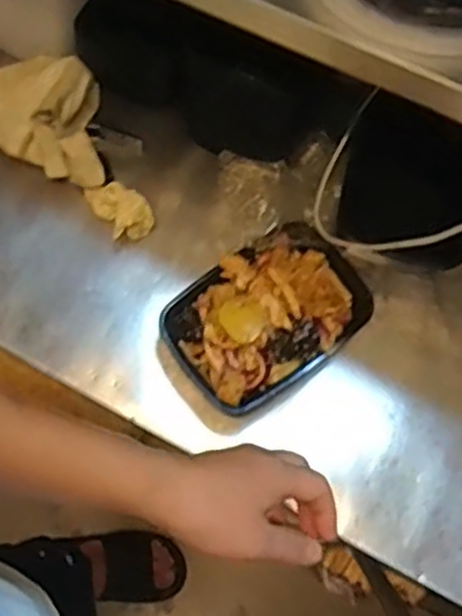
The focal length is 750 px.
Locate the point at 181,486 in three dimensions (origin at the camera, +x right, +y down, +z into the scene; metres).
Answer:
(-0.034, 0.117, 0.510)

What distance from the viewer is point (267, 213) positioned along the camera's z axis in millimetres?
850

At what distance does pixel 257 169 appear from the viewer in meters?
0.87

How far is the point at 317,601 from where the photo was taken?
1.46m

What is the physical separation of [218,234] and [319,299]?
139mm

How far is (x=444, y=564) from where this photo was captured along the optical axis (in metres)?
0.76

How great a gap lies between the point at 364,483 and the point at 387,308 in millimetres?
195

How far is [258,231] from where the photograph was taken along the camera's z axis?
0.84 m

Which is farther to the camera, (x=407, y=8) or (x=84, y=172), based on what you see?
(x=84, y=172)

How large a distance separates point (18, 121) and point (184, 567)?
3.194 feet

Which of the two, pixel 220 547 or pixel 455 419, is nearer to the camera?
pixel 220 547

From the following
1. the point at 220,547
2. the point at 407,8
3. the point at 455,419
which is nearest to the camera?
the point at 220,547

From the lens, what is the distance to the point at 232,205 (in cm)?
86.1

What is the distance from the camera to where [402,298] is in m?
0.87

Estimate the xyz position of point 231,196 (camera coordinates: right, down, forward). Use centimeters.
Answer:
(-0.1, -13.2, 86.4)

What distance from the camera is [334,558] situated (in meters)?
1.28

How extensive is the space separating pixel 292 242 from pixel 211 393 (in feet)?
0.60

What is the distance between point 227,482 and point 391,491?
0.30m

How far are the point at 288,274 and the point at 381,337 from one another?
0.412 feet

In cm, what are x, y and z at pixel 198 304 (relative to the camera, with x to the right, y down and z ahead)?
(-3.6, -0.6, 79.4)

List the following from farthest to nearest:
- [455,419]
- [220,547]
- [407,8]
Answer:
[455,419]
[407,8]
[220,547]

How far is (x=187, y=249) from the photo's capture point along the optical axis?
2.784 ft
